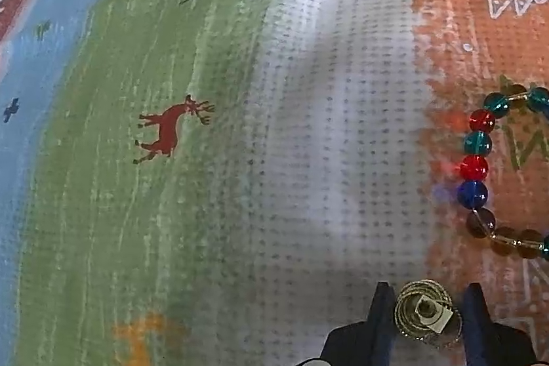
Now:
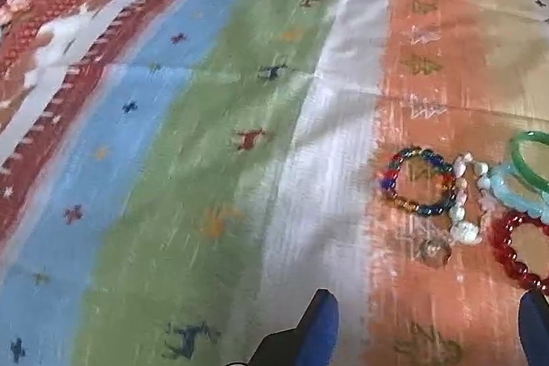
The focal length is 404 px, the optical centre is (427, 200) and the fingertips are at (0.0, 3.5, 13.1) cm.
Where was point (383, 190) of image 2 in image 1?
[461, 209]
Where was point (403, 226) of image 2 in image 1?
[512, 290]
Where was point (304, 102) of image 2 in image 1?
[265, 21]
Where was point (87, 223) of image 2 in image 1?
out of view
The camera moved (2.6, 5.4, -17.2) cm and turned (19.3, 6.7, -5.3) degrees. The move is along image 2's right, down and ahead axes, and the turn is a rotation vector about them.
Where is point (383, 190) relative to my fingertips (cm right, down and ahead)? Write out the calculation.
Same point in image 1: (461, 209)
Lens distortion: small
With the camera's turn undone = (461, 209) rotated by (-19.3, -6.7, 5.3) degrees = (406, 353)
Shift in y = 353 - 190 = 163 px
Pixels from centre = 353 - 200 = 153 px
Depth = (focal length * move down - pixels from centre * move ahead) / shift = (404 * 5.4 - 153 * (-17.2)) / 163 = (2181.6 - (-2631.6)) / 163 = 4813.2 / 163 = 29.5 cm
Right of the camera = (x - centre x) * depth / focal length = (383 - 427) * 29.5 / 404 = -3.2 cm
Down from the camera = (y - centre y) * depth / focal length = (190 - 200) * 29.5 / 404 = -0.7 cm
Offset = (right, down, depth) - fingertips = (-3.2, -0.7, 29.5) - (0.0, 3.5, 13.1) = (-3.2, -4.2, 16.4) cm
Would the fingertips close on that exact spot? no
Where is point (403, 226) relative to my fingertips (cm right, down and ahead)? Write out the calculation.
Same point in image 1: (512, 290)
Lens distortion: small
With the camera's turn undone = (512, 290) rotated by (-19.3, -6.7, 5.3) degrees = (456, 454)
Shift in y = 454 - 226 = 228 px
Pixels from centre = 454 - 200 = 254 px
Depth = (focal length * move down - pixels from centre * move ahead) / shift = (404 * 5.4 - 254 * (-17.2)) / 228 = (2181.6 - (-4368.8)) / 228 = 6550.4 / 228 = 28.7 cm
Right of the camera = (x - centre x) * depth / focal length = (403 - 427) * 28.7 / 404 = -1.7 cm
Down from the camera = (y - centre y) * depth / focal length = (226 - 200) * 28.7 / 404 = 1.8 cm
Offset = (right, down, depth) - fingertips = (-1.7, 1.8, 28.7) - (0.0, 3.5, 13.1) = (-1.7, -1.7, 15.6) cm
Would the fingertips close on that exact spot? no
